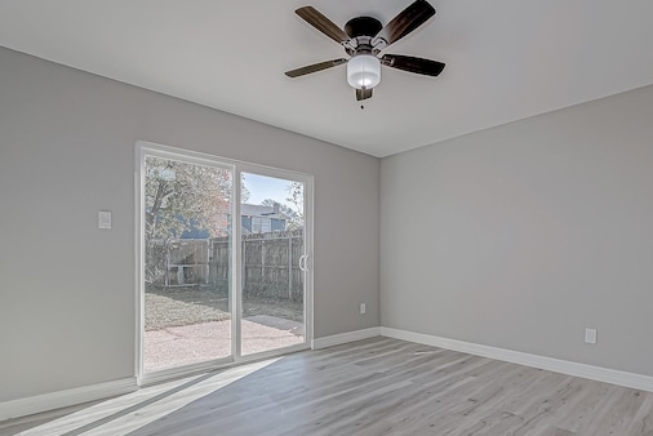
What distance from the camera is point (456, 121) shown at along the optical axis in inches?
161

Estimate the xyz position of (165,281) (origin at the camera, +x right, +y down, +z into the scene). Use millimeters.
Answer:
(-1447, 580, 3385)

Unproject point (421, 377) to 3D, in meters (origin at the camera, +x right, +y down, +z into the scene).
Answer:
(0.87, 1.46, 3.37)

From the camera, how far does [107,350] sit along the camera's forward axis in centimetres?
299

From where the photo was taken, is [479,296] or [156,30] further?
[479,296]

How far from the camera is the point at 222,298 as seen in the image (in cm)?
374

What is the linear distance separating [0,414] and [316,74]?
3294mm

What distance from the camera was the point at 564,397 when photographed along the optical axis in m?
2.88

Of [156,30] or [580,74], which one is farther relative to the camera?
[580,74]

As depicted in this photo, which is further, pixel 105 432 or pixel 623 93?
pixel 623 93

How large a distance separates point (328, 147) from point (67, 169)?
2778mm

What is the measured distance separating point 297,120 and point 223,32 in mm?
1579

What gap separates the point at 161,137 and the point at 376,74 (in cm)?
204

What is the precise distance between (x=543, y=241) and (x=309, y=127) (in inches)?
107

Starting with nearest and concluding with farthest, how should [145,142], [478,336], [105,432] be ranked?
[105,432] → [145,142] → [478,336]

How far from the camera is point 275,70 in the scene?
9.78ft

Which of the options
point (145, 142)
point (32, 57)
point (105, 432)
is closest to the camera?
point (105, 432)

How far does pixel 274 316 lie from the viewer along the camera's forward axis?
13.7 feet

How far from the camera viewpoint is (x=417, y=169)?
194 inches

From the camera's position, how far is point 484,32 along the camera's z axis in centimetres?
251

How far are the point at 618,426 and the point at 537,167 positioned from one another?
2.39 meters

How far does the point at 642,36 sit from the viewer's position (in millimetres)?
2521

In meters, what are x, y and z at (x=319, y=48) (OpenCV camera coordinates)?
(-0.05, -1.17, 2.68)
